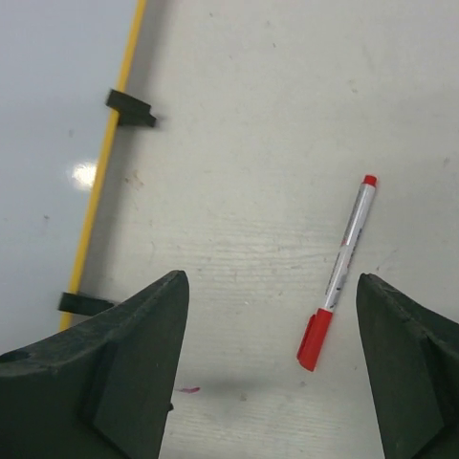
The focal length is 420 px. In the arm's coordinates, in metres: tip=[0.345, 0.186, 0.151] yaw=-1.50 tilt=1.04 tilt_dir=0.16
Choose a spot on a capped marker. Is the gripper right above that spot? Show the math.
Capped marker: pixel (340, 273)
Going straight down, the gripper lands at: (307, 287)
Error right in the image ≈ 0.024 m
Error up in the image ≈ 0.009 m
Image right, in the arm's axes = (cos(yaw), sin(yaw)) = (cos(-1.50), sin(-1.50)) = (0.071, -0.997)
Image up, in the arm's axes = (-sin(yaw), cos(yaw)) = (0.997, 0.071)
Move = error right × image right + error up × image up = 0.024 × (0.071, -0.997) + 0.009 × (0.997, 0.071) = (0.011, -0.023) m
New position = tip + move = (0.345, 0.186) + (0.011, -0.023) = (0.356, 0.163) m
Length of the move = √(0.011² + (-0.023)²) = 0.025 m
Lined up (within 0.02 m)? 0.025 ≥ 0.02, so no
